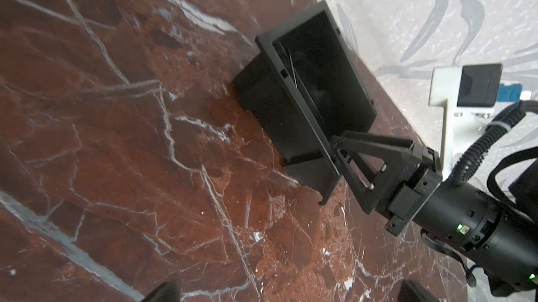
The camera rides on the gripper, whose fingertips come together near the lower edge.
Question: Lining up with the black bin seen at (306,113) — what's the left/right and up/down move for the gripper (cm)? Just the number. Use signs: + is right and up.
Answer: [1.9, 3.3]

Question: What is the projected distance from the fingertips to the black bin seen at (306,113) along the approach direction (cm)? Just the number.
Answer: 14.9

